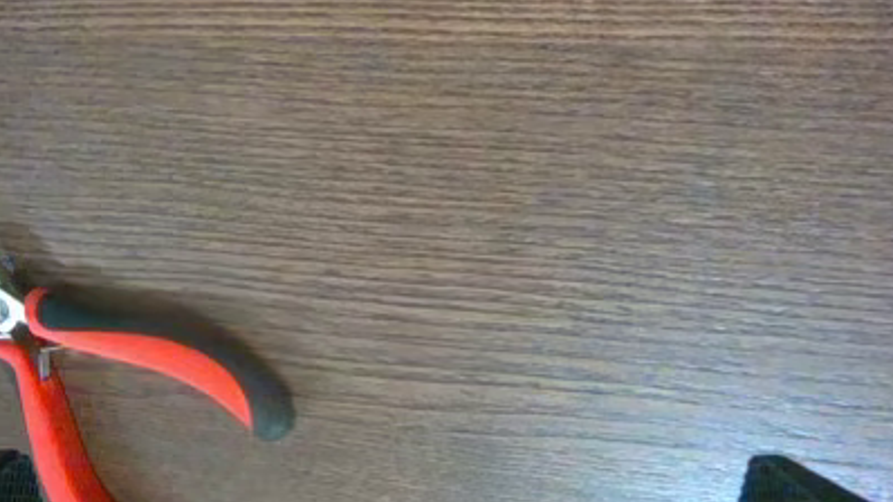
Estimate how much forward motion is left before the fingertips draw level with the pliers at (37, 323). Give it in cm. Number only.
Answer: 10.0
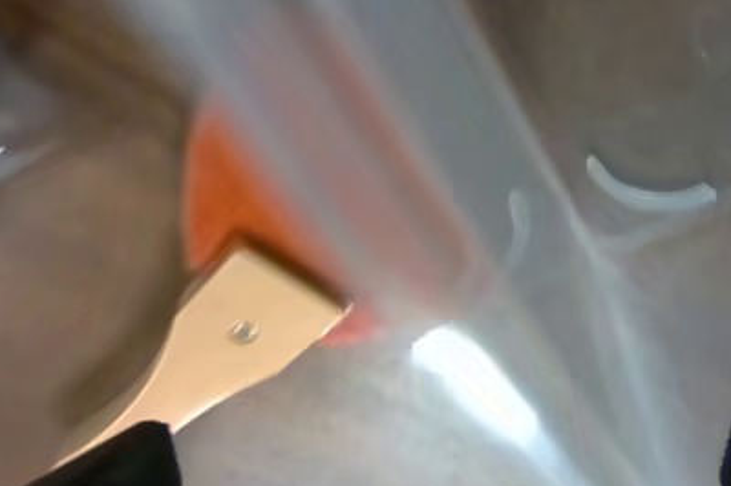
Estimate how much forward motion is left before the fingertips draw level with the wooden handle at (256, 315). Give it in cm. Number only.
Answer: 6.9
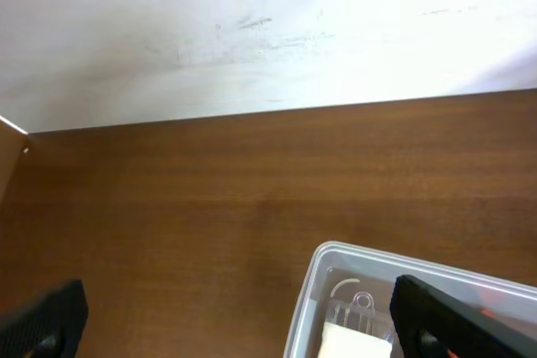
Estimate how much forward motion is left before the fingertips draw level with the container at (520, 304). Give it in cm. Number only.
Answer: 17.2
